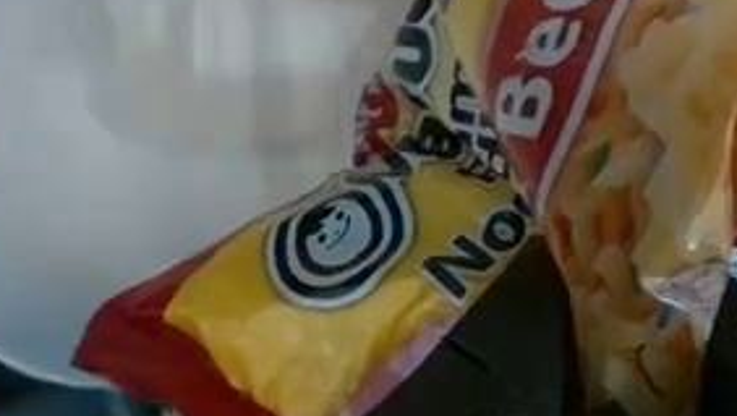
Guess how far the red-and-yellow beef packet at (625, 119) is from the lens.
8.3 centimetres
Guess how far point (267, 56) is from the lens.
23.8 centimetres
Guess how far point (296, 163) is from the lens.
25.3 centimetres
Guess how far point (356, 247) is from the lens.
12.7 centimetres
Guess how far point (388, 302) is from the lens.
12.3 centimetres
